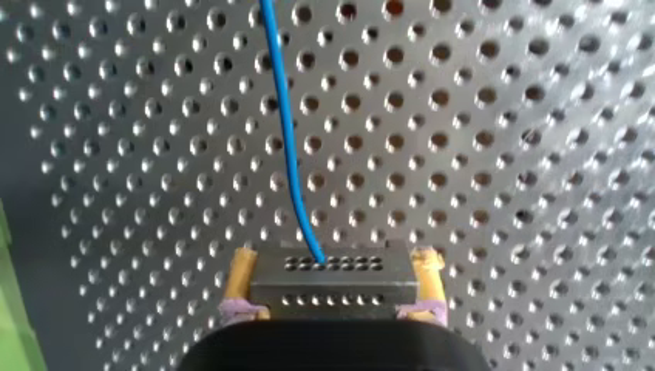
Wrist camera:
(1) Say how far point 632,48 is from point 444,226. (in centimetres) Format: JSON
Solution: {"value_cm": 11.0}
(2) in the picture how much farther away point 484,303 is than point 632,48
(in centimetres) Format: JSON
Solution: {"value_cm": 5.4}
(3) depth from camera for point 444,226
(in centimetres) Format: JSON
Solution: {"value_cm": 23.5}
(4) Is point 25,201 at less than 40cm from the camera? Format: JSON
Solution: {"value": true}
